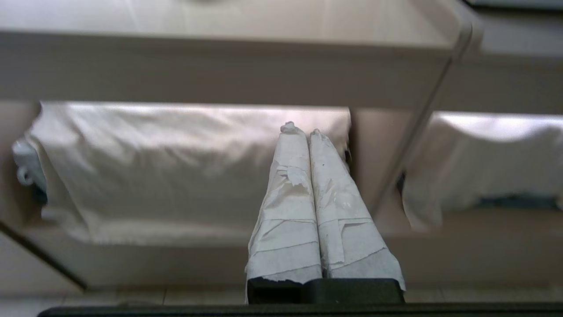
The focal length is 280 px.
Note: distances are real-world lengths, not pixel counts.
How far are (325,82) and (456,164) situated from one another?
471 mm

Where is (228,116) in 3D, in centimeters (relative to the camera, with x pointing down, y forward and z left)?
(-10.1, 68.1, 13.3)

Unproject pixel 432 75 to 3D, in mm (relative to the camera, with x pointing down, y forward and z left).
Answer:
(-112, 381, -199)

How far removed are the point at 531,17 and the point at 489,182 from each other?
1.362 ft

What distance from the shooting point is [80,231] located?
67.9cm

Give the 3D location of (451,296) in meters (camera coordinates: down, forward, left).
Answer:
(0.503, 1.039, -0.616)

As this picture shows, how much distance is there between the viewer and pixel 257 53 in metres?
0.344

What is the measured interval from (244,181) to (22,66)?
0.424 metres

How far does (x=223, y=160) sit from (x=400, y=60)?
0.422m

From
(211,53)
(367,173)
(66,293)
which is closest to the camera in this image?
(211,53)

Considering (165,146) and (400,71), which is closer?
(400,71)

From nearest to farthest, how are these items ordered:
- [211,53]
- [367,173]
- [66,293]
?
[211,53] < [367,173] < [66,293]

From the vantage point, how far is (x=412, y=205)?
75.8 centimetres

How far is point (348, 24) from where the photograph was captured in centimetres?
36.9

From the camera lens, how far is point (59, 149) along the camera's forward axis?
627 mm

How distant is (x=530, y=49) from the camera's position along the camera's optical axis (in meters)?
0.362

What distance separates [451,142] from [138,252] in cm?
82.2

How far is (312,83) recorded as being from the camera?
38.1cm

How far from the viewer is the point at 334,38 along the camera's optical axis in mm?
339

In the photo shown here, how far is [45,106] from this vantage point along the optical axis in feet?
2.239

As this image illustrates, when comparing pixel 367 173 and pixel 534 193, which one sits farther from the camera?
pixel 534 193

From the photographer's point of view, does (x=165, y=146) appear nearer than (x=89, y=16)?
No

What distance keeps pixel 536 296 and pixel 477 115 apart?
105.4cm
